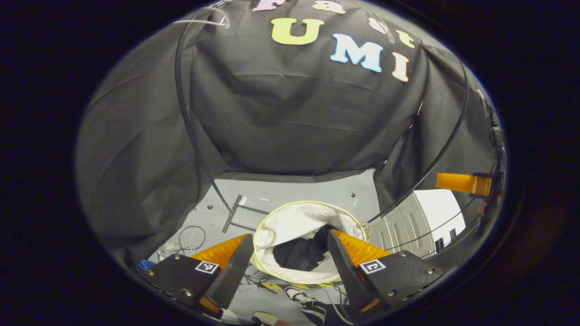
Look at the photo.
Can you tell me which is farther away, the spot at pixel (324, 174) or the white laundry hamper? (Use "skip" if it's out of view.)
I think the spot at pixel (324, 174).
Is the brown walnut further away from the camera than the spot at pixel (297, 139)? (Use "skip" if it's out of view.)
skip
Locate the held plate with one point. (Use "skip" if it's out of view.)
skip
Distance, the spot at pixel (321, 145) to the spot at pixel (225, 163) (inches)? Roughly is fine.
~32 in
